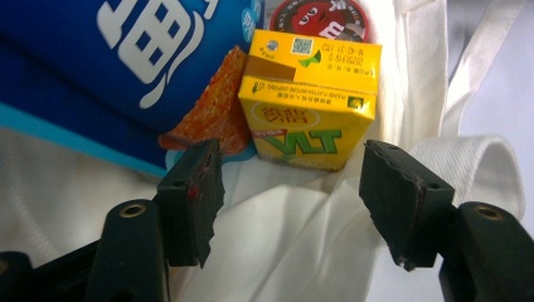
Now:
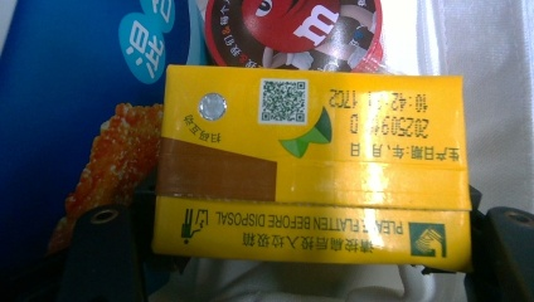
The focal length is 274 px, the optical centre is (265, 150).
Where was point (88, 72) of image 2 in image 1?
[231, 25]
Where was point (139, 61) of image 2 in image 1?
[245, 29]
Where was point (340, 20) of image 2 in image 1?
[345, 30]
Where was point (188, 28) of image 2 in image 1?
[262, 25]
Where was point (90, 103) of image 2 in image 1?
[228, 39]
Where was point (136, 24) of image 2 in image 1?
[247, 13]
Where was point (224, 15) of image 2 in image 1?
[281, 23]
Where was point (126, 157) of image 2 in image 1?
[231, 74]
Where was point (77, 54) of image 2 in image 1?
[230, 17]
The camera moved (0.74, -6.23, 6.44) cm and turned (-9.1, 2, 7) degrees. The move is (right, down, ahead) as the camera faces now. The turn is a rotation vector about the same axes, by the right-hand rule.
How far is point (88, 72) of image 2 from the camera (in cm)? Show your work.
In image 1: (231, 25)
Lens distortion: small
Corrected for the turn = (231, 25) rotated by (9.1, -2, -7) degrees = (198, -27)
Disparity in x = 198 − 88 = 110 px
Pixels from centre = 198 − 265 = -67 px
Depth = (focal length × move right − pixels from centre × move ahead) / disparity = (274 × 0.74 − (-67) × 6.44) / 110 = (202.76 − (-431.48)) / 110 = 634.24 / 110 = 5.8 cm
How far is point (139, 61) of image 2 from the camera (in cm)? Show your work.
In image 1: (245, 29)
Lens distortion: small
Corrected for the turn = (245, 29) rotated by (9.1, -2, -7) degrees = (214, -24)
Disparity in y = -24 − 61 = -85 px
Pixels from centre = -24 − 150 = -174 px
Depth = (focal length × move down − pixels from centre × move ahead) / disparity = (274 × (-6.23) − (-174) × 6.44) / (-85) = (-1707.02 − (-1120.56)) / (-85) = -586.46 / (-85) = 6.9 cm
